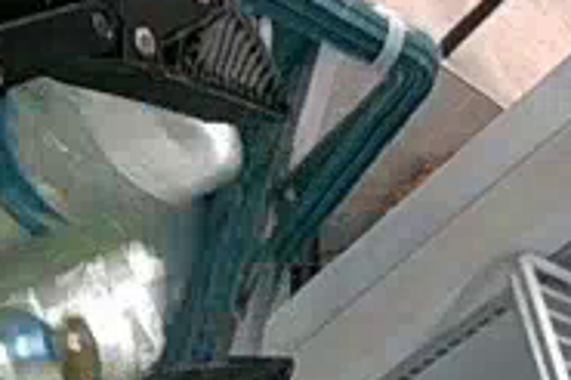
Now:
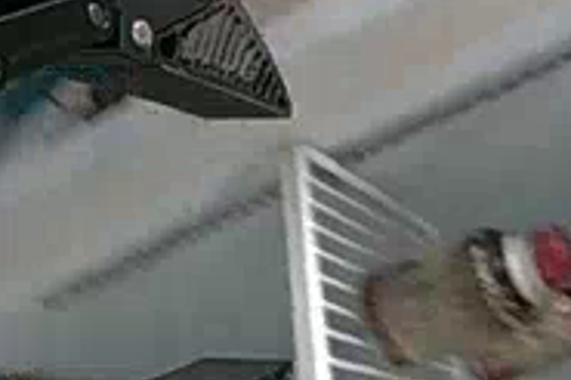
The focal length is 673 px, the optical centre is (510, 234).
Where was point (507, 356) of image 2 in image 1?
out of view
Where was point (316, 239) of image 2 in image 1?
[561, 351]
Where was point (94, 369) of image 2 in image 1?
out of view
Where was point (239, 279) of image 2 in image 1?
out of view
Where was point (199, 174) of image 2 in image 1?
[426, 303]
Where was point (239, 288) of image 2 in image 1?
out of view
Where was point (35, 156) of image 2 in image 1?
[277, 313]
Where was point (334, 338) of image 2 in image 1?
out of view
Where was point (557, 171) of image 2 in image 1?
out of view
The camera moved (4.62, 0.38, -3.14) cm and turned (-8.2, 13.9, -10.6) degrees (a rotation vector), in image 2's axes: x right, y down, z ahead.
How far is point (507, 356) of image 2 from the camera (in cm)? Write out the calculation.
Same point in image 1: out of view, so can't triangulate
Depth ≈ 50.4 cm
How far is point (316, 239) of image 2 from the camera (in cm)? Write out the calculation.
Same point in image 1: (561, 351)
Lens distortion: small
Without the rotation = (561, 351) rotated by (8.2, -13.9, 10.6) degrees = (384, 247)
Parallax in x = 384 - 316 = 68 px
Pixels from centre = 384 - 510 = -126 px
Depth = (focal length × move right - pixels from centre × move ahead) / parallax = (673 × 4.62 - (-126) × (-3.14)) / 68 = (3109.26 - 395.64) / 68 = 2713.62 / 68 = 39.9 cm
